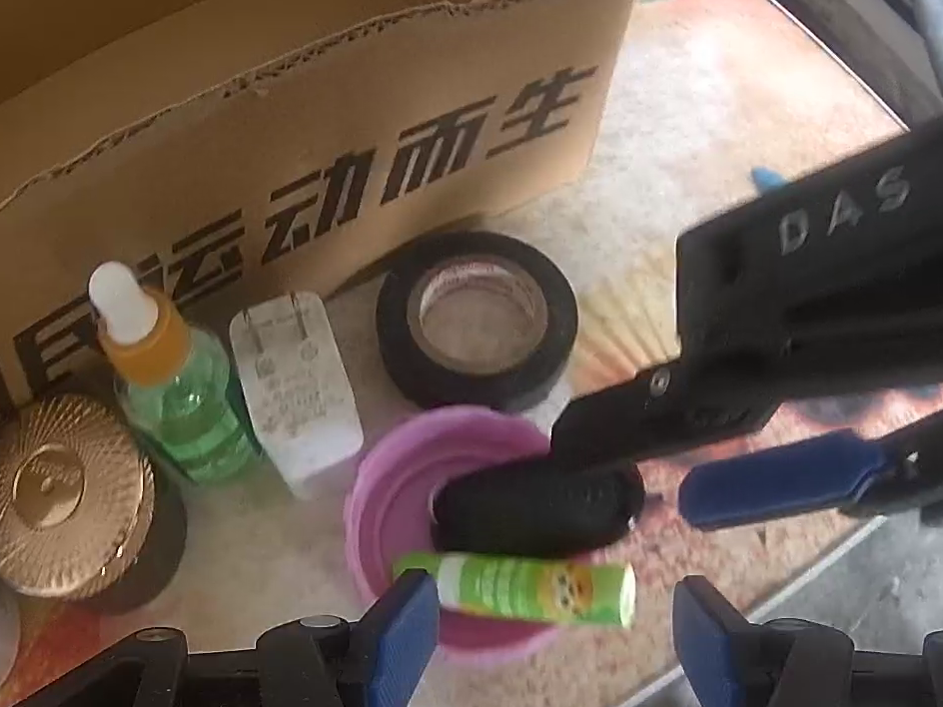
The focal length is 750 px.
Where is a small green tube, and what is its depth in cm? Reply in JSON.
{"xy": [473, 583], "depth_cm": 18.9}
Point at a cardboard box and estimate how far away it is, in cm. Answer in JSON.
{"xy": [274, 33], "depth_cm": 29.4}
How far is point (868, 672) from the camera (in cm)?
8.7
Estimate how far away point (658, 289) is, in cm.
26.4
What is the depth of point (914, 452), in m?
0.151
